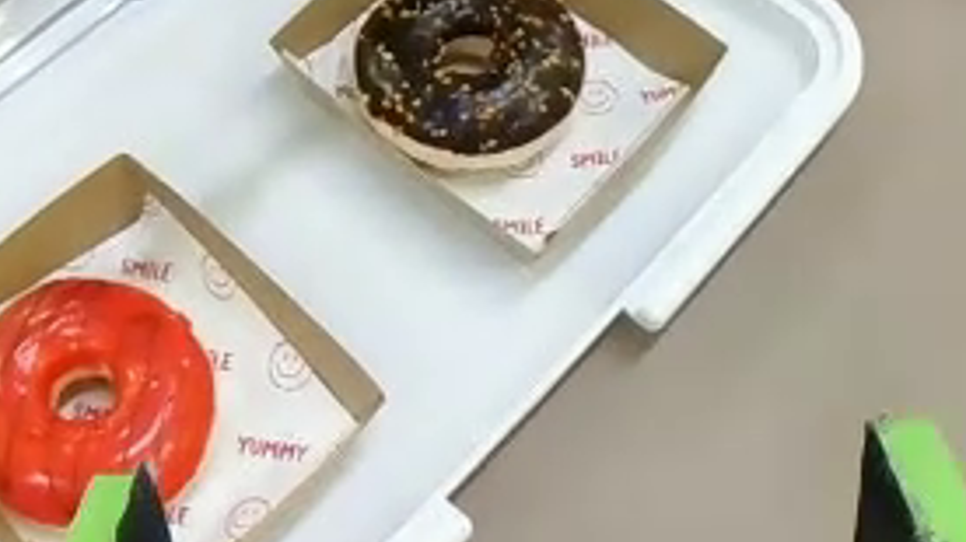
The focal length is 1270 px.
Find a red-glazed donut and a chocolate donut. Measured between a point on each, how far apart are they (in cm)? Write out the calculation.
Red-glazed donut: at (61, 333), depth: about 41.9 cm
Chocolate donut: at (467, 54), depth: about 50.7 cm
Difference across the image: about 17.1 cm
Depth difference = 50.7 - 41.9 = 8.8 cm
Total distance = sqrt(difference across the image^2 + depth difference^2) = sqrt(17.1^2 + 8.8^2) = 19.2 cm
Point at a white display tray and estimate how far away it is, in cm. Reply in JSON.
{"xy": [467, 330], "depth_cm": 46.9}
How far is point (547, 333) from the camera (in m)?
0.468
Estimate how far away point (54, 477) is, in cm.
39.1
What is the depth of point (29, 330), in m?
0.419
